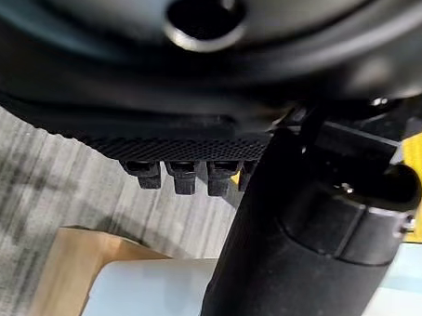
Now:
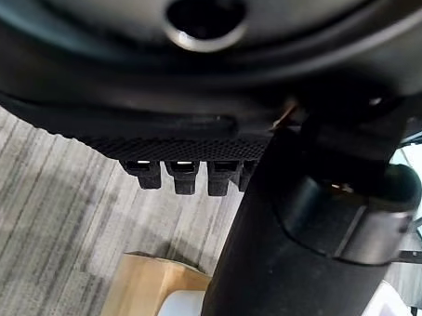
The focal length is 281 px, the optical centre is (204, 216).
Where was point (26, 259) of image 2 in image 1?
out of view
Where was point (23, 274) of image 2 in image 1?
out of view
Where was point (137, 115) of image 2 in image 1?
on the gripper
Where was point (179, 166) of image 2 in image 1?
on the gripper
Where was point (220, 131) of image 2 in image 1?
on the gripper
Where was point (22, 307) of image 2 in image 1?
out of view
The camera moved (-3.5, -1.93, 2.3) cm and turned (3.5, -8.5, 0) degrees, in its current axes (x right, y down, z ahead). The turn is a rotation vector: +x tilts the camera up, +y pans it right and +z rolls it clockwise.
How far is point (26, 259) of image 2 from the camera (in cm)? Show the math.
In image 1: out of view, so can't triangulate
Estimated depth ≈ 46.8 cm
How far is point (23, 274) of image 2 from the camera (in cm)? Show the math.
In image 1: out of view, so can't triangulate
Estimated depth ≈ 46.5 cm
